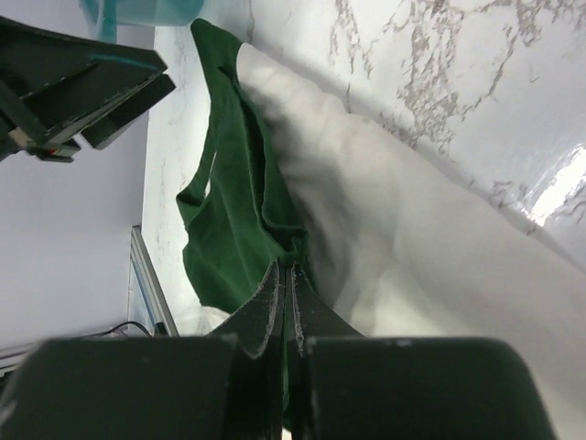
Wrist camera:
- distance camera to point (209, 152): 323 mm
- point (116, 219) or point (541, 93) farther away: point (116, 219)
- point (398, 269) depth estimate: 150 mm
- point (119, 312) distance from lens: 796 mm
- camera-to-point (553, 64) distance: 109 mm
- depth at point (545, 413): 30 mm
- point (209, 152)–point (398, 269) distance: 225 mm
